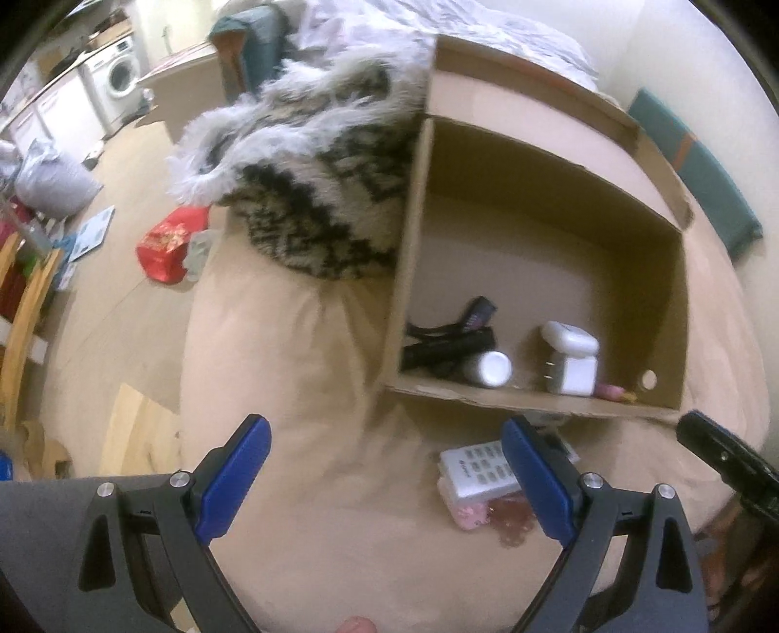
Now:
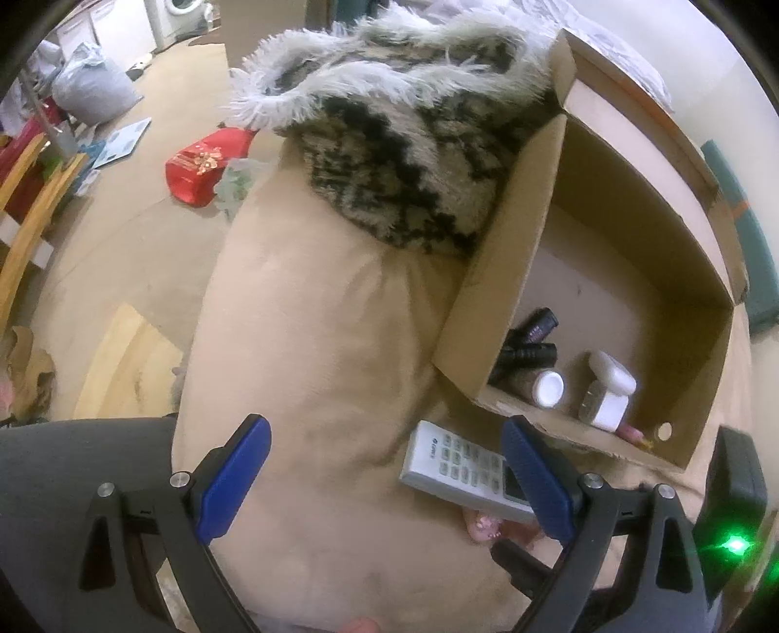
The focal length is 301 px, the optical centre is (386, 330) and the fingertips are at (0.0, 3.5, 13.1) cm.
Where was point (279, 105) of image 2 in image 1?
[209, 183]
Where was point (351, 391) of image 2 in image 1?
[314, 411]
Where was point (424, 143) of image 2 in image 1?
[327, 185]
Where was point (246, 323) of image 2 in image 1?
[218, 371]
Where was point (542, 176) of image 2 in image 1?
[415, 180]
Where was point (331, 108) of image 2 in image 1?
[249, 176]
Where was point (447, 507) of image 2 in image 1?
[427, 500]
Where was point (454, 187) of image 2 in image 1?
[361, 214]
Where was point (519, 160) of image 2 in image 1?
[411, 172]
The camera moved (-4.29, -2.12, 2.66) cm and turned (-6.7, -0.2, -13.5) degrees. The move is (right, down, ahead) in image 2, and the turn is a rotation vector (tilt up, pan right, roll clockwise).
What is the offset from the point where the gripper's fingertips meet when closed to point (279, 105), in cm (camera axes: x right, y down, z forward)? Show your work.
Match in image 1: (209, 183)
Lens distortion: too large to triangulate
Depth ≈ 19.3 cm
Right of the camera ≈ -9.2 cm
Down from the camera ≈ -19.3 cm
Offset = (right, down, depth) − fingertips = (-9.2, -19.3, 19.3) − (0.0, 3.5, 13.1) = (-9.2, -22.8, 6.2) cm
Between the fingers? no
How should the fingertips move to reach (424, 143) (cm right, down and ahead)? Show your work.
Match in image 1: (327, 185)
Lens distortion: too large to triangulate
Depth ≈ 18.5 cm
Right of the camera ≈ 2.7 cm
Down from the camera ≈ -13.4 cm
Offset = (right, down, depth) − fingertips = (2.7, -13.4, 18.5) − (0.0, 3.5, 13.1) = (2.7, -16.9, 5.4) cm
Between the fingers? no
